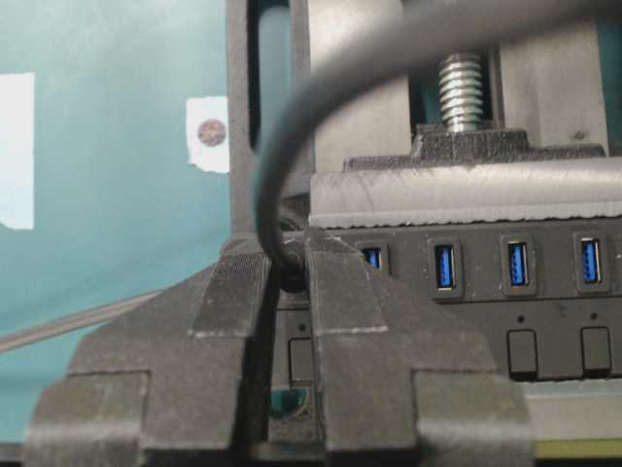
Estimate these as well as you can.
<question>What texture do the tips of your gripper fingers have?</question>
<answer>They are covered in fine parallel ridges.</answer>
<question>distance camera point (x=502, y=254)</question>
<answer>180 millimetres.</answer>
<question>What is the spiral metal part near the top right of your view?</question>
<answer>A threaded screw</answer>
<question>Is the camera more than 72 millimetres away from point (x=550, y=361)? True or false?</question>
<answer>True.</answer>
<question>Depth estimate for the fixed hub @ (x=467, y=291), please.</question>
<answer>181 millimetres.</answer>
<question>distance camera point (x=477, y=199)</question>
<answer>185 millimetres.</answer>
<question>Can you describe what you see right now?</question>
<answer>My dark gripper fingers are at a black cable in front of a black USB hub held in a metal vise, over a teal surface.</answer>
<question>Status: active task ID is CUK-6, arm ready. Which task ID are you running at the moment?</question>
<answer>CUK-6</answer>
